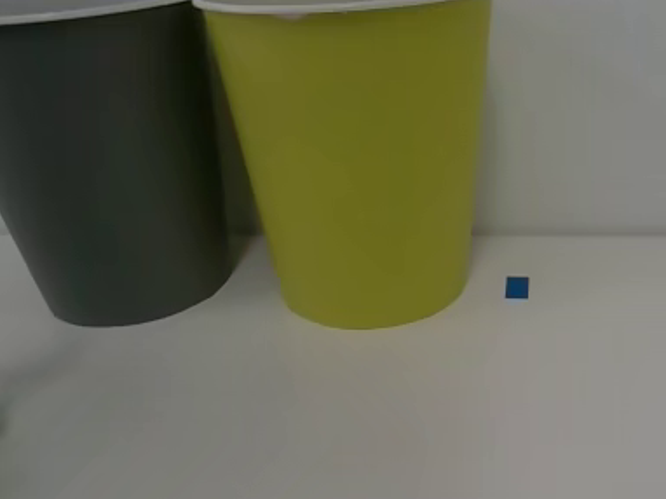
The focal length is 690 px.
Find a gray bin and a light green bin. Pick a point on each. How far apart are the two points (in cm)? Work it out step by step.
Gray bin: pixel (112, 150), depth ≈ 48.7 cm
Light green bin: pixel (356, 143), depth ≈ 44.1 cm
Gap in the image plane ≈ 17.8 cm
Depth gap = 48.7 - 44.1 = 4.6 cm
Total distance = √(gap in the image plane² + depth gap²) = √(17.8² + 4.6²) = 18.4 cm
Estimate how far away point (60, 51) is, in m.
0.445
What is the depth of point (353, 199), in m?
0.467
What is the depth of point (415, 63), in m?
0.411
